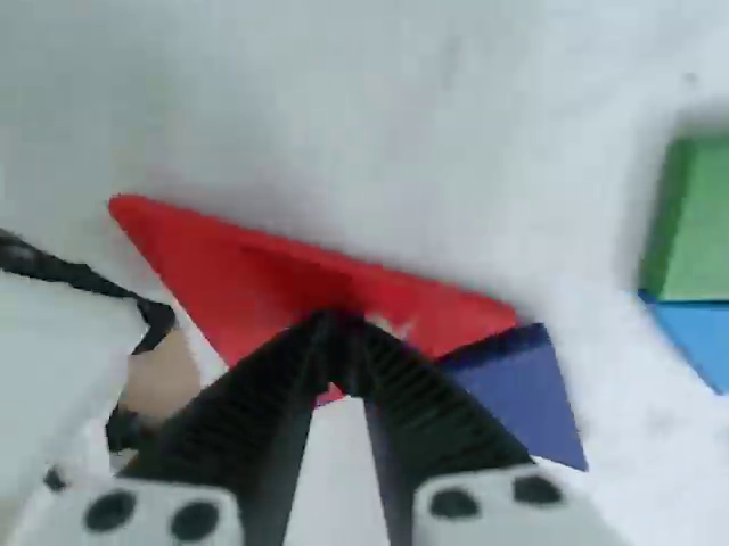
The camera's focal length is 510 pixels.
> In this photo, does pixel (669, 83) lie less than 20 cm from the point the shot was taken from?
Yes
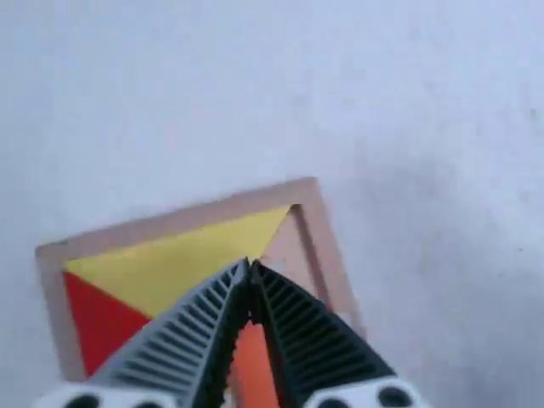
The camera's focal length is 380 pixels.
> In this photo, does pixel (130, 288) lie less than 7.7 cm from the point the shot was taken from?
No
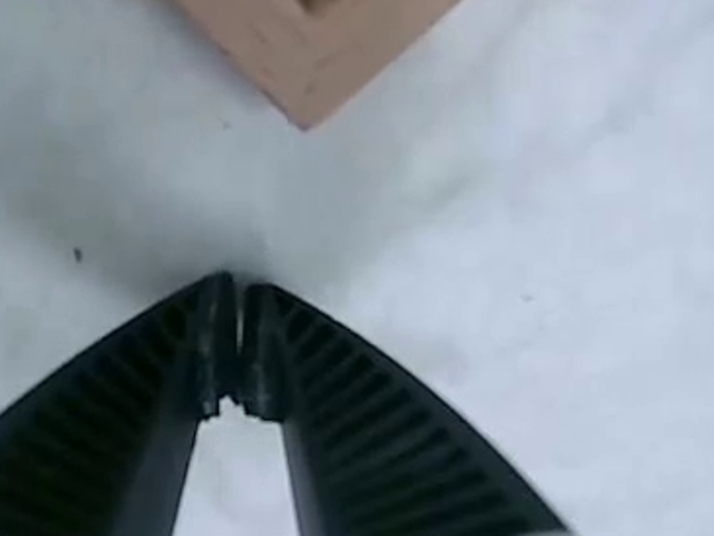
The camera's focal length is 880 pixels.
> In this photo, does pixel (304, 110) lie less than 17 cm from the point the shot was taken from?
Yes
